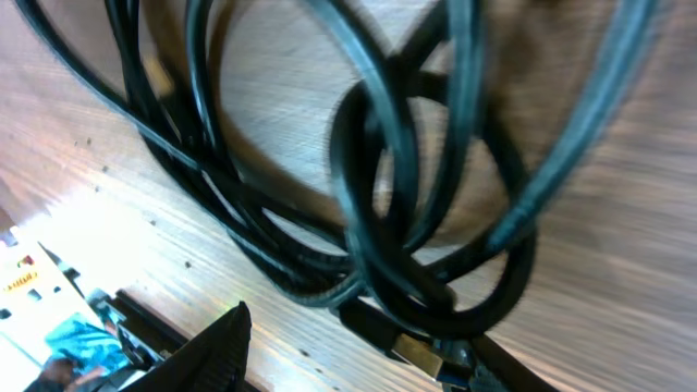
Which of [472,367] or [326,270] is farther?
[326,270]

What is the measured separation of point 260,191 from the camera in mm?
138

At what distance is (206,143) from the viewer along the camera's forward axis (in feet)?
0.42

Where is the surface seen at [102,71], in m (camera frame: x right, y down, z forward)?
(-0.106, -0.054, 0.153)

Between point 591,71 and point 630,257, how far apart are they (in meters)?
0.04

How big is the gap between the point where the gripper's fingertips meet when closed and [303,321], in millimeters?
99

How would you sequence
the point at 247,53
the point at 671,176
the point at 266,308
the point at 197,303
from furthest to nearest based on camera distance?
the point at 197,303, the point at 266,308, the point at 247,53, the point at 671,176

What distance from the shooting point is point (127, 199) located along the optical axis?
230 millimetres

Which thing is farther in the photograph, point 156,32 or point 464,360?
point 156,32

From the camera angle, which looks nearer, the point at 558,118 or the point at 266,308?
the point at 558,118

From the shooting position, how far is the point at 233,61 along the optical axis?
0.351ft

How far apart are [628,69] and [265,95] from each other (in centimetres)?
8.8

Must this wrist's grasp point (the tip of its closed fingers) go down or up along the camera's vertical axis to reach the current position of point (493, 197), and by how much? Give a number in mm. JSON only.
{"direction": "up", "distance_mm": 34}

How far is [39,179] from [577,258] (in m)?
0.43

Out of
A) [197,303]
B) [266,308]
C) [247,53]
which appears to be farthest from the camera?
[197,303]

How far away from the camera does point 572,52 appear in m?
0.06

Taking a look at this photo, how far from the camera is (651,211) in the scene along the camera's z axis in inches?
2.68

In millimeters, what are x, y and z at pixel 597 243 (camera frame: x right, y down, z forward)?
(56, 11, 77)

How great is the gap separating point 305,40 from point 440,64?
36 mm

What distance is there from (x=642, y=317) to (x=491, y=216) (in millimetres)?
40

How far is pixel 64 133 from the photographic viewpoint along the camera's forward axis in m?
0.23

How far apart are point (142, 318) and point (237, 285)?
27.0cm

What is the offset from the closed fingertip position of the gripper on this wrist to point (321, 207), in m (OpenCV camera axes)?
(-0.008, -0.031, 0.028)

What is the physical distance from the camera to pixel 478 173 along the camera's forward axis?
0.08m

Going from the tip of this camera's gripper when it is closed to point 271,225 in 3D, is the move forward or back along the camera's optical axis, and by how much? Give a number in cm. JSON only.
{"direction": "forward", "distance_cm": 3.6}

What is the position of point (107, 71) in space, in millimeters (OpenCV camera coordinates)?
(-103, -54, 151)

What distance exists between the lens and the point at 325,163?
0.11 meters
